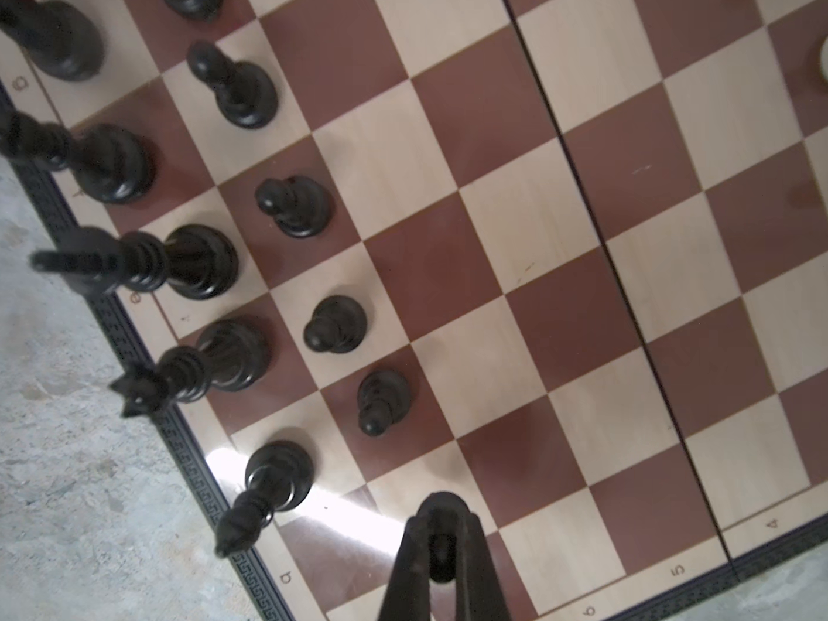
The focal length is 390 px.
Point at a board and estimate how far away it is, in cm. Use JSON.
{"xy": [689, 353], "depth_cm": 12.0}
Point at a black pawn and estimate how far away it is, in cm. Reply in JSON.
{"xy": [240, 82], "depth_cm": 10.2}
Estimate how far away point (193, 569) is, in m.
0.145
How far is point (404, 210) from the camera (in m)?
0.114
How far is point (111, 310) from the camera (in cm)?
11.8
